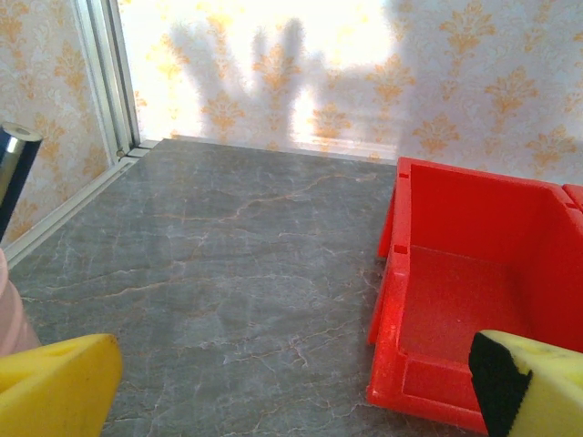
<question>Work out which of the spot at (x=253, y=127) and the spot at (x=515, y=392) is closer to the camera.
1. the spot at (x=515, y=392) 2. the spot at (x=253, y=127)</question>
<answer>1</answer>
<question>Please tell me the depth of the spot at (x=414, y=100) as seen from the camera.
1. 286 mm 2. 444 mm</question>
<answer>2</answer>
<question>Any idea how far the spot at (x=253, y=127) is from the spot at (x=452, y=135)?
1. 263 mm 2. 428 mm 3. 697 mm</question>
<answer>1</answer>
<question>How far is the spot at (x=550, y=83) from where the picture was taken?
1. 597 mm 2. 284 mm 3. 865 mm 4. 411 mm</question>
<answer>4</answer>
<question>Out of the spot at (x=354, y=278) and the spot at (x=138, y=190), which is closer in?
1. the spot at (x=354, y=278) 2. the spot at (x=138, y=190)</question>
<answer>1</answer>
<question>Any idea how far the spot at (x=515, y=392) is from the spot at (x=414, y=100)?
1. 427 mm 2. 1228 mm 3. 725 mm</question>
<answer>1</answer>
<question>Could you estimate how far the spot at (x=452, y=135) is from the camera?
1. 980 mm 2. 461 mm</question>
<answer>2</answer>
